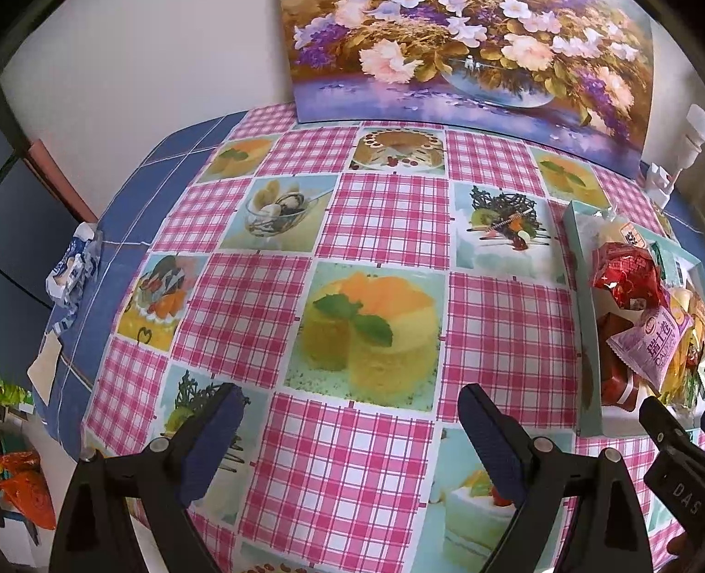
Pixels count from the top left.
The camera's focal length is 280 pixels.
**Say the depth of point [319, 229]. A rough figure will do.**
That's 28 cm.

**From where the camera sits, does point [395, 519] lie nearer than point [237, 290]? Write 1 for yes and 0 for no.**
1

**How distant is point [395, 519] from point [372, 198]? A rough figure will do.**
The distance is about 29 cm.

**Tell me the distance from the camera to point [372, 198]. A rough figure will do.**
29 cm from the camera.

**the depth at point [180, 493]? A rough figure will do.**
I'd say 5 cm.

